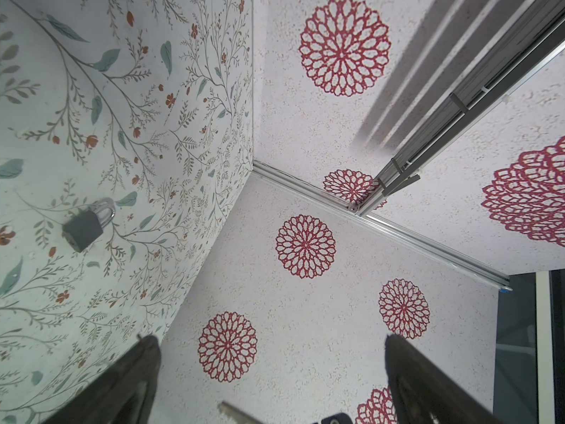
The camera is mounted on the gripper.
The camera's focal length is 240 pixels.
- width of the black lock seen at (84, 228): 3.0 centimetres.
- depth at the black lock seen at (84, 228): 23.4 centimetres.
